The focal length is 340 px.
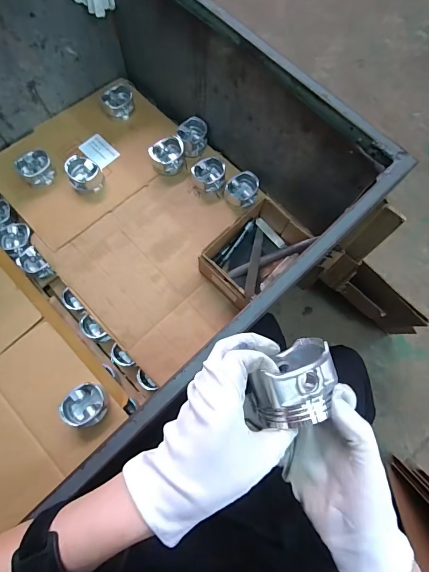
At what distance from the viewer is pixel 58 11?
2.279ft

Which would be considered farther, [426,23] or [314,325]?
[426,23]

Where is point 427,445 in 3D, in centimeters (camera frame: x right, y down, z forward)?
(62.9, 46.9, 101.2)

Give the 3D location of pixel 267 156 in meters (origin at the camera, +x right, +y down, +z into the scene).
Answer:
(0.110, -0.269, 0.713)

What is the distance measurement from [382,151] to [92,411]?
636mm

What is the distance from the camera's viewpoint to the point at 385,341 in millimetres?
1107

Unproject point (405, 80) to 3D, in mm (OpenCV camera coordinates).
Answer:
(755, -810, 1352)

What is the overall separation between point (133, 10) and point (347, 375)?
85.8 centimetres

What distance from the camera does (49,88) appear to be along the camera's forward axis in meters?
0.802

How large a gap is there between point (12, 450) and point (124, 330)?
0.285m

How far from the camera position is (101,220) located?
776 millimetres

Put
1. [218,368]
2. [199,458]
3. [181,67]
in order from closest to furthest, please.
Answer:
[199,458] → [218,368] → [181,67]

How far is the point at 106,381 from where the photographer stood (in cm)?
67.2

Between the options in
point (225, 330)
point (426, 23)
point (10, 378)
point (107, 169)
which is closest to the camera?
point (225, 330)

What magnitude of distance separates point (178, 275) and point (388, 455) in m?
0.806

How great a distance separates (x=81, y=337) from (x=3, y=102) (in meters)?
0.548

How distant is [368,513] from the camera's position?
0.249 m

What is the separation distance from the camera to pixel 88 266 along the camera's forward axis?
0.744 metres

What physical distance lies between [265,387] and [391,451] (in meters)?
0.935

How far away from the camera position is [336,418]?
0.264 m

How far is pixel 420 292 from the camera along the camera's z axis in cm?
116.4

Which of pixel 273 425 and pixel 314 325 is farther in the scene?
pixel 314 325

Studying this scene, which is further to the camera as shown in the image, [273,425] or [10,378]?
[10,378]
